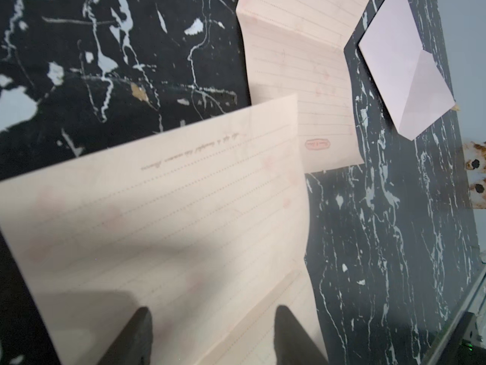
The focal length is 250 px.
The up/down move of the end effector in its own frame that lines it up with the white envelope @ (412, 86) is 0.03 meters up.
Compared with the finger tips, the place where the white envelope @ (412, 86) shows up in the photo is higher.
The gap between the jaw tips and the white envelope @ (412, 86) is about 0.40 meters.
